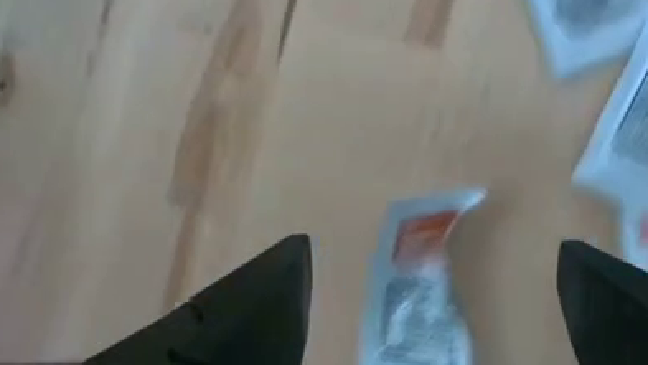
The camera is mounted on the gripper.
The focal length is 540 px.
The displacement from the fingertips to the orange-printed packet at (416, 352) in the end-effector frame is 3 millimeters left, 46 millimeters down and 29 millimeters forward.
